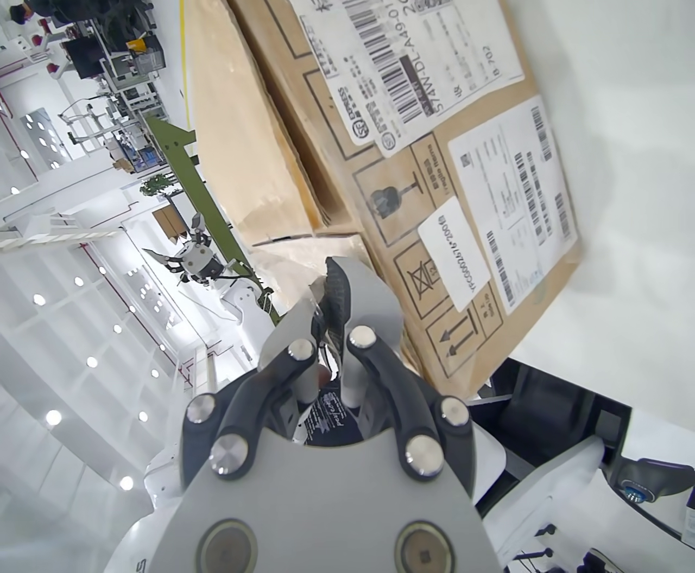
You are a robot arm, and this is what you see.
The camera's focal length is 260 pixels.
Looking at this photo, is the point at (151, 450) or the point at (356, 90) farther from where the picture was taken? The point at (151, 450).
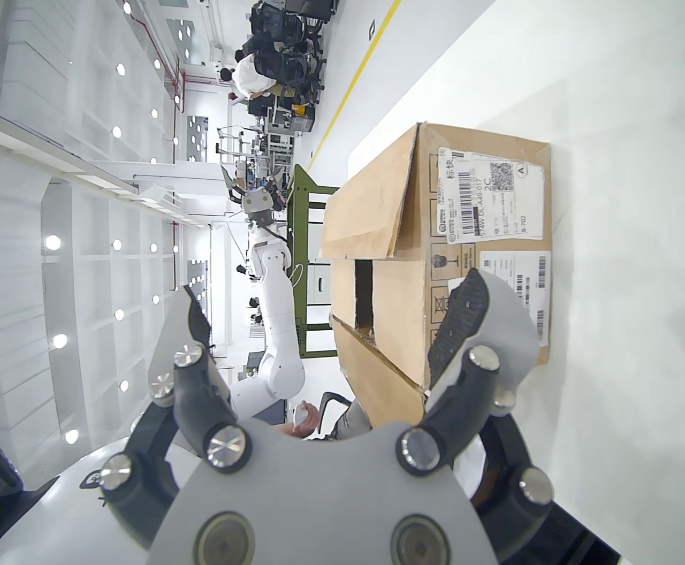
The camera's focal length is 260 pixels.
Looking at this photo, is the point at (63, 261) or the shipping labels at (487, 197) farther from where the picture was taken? The point at (63, 261).
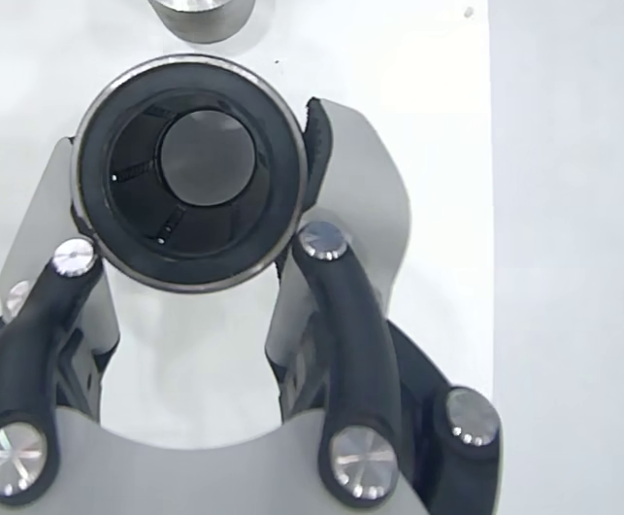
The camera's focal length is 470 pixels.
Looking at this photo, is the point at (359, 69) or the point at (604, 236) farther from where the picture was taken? The point at (604, 236).
